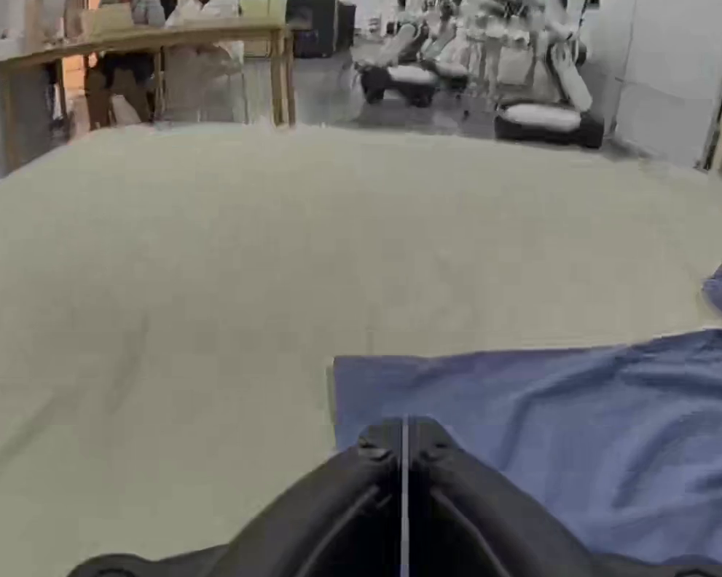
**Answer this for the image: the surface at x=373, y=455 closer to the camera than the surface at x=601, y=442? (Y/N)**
Y

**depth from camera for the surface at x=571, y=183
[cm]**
75 cm

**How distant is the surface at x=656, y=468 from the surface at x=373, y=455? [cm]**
27 cm

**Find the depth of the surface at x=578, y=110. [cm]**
225 cm

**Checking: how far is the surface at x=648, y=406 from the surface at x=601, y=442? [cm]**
7 cm

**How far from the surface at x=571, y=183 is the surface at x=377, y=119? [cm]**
268 cm

